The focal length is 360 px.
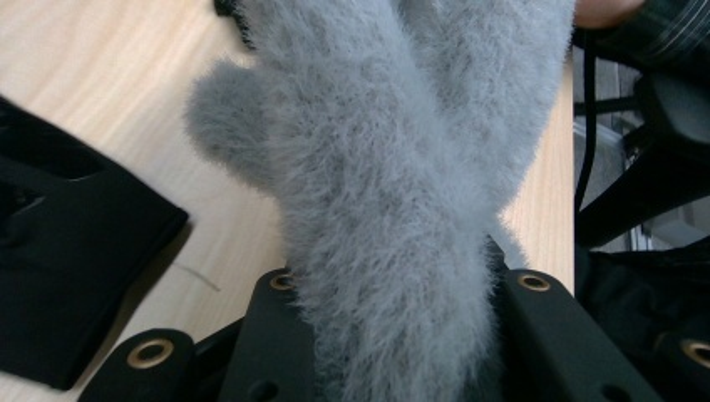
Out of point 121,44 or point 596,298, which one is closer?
point 121,44

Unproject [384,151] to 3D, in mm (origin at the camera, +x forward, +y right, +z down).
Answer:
(66, 5, -9)

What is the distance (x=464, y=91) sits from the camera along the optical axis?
0.078m

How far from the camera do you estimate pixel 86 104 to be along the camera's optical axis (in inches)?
8.14

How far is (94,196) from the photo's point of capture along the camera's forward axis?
0.175 metres

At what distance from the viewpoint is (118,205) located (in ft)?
0.583

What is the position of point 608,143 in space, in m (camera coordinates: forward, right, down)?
(1.257, 0.883, -0.202)

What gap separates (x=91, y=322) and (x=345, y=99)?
0.521 ft

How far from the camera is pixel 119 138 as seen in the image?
20.4cm

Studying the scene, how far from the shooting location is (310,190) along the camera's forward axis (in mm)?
67

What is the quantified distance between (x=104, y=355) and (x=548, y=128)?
1.137ft

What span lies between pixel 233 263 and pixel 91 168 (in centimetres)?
8.5

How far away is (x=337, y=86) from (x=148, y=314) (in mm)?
163

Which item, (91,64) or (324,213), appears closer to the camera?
(324,213)

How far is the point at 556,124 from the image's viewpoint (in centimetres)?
32.0

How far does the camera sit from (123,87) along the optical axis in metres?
0.218

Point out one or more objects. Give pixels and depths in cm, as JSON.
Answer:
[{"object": "mitten", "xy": [394, 168], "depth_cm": 6.6}]

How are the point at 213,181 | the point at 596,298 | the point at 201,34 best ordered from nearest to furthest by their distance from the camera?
the point at 213,181 < the point at 201,34 < the point at 596,298
